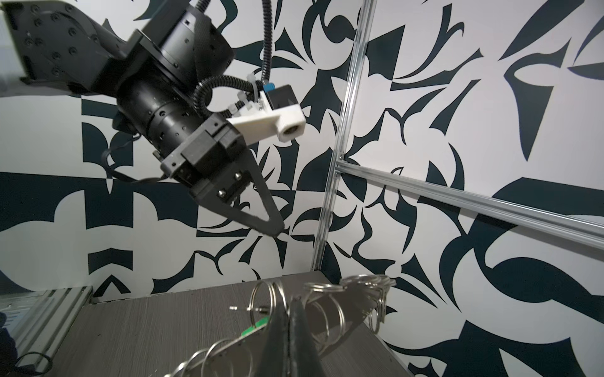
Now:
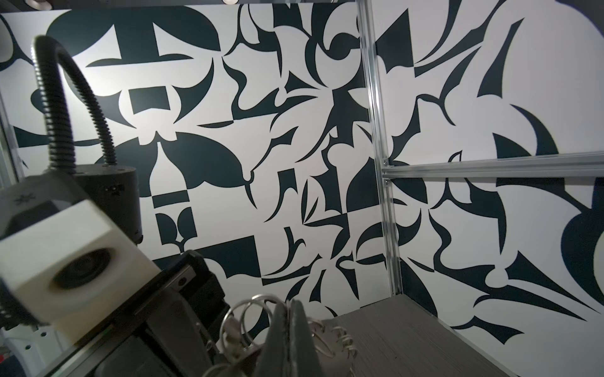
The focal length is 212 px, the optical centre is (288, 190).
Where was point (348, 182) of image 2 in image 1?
[305, 163]
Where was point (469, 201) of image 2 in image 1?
[394, 208]
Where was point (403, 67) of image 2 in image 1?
[383, 77]
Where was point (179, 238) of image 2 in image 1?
[110, 162]
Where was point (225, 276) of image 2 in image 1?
[156, 218]
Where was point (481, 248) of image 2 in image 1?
[390, 246]
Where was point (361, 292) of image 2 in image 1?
[287, 263]
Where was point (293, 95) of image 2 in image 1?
[280, 56]
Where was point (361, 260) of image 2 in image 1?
[295, 236]
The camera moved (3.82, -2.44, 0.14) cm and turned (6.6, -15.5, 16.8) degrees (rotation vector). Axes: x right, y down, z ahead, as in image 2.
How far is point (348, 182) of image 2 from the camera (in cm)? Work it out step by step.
In image 1: (305, 163)
Lens distortion: small
Without the rotation = (305, 163) rotated by (-6.6, 15.5, -16.8) degrees = (359, 174)
Shift in x = 359 − 348 = 11 px
Pixels from centre = 359 − 288 = 71 px
Depth = (focal length × move right − pixels from centre × move ahead) / shift = (212 × 3.82 − 71 × 0.14) / 11 = (809.84 − 9.94) / 11 = 799.9 / 11 = 72.7 cm
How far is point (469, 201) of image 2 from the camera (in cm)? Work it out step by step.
In image 1: (394, 208)
Lens distortion: small
Without the rotation = (394, 208) rotated by (-6.6, 15.5, -16.8) degrees = (485, 191)
Shift in x = 485 − 469 = 16 px
Pixels from centre = 485 − 288 = 197 px
Depth = (focal length × move right − pixels from centre × move ahead) / shift = (212 × 3.82 − 197 × 0.14) / 16 = (809.84 − 27.58) / 16 = 782.26 / 16 = 48.9 cm
